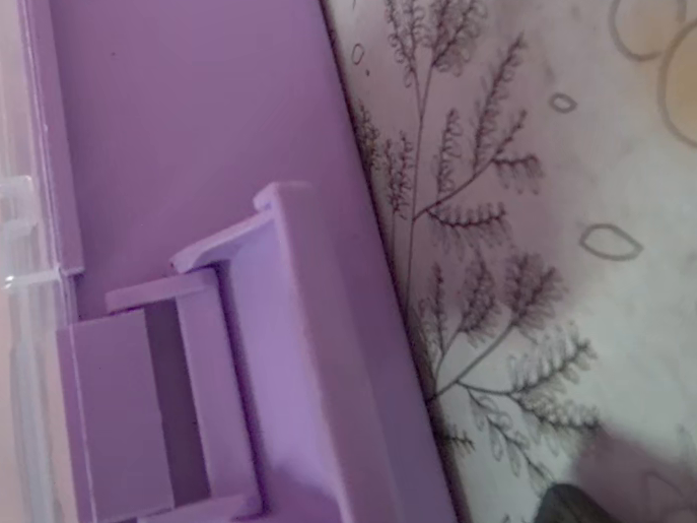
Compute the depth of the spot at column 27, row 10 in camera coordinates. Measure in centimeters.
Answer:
13.3 centimeters
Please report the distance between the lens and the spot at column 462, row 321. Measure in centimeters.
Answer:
13.6 centimeters
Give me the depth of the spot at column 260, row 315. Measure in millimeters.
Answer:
120 millimeters
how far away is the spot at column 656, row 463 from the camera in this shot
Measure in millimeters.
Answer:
98 millimeters
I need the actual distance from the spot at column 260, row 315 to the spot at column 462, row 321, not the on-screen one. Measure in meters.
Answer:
0.039 meters
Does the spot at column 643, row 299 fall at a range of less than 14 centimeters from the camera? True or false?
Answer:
true
